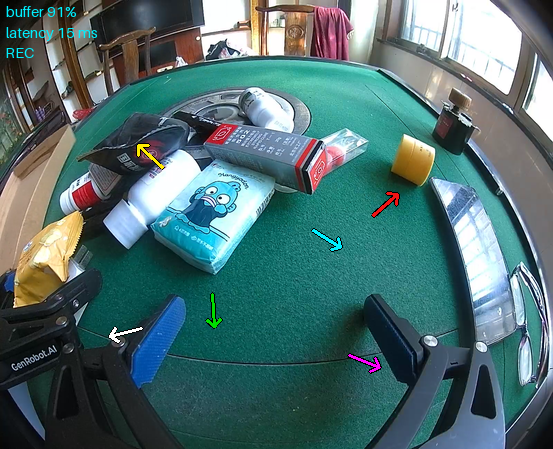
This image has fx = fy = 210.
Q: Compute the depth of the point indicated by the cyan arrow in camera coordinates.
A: 13.4 centimeters
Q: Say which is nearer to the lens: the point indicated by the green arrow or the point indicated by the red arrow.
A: The point indicated by the green arrow
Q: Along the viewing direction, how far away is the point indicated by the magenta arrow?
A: 9.1 centimeters
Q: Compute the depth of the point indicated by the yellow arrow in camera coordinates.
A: 10.6 centimeters
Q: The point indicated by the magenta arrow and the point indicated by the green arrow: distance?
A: 9.6 centimeters
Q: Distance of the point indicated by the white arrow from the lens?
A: 9.9 centimeters
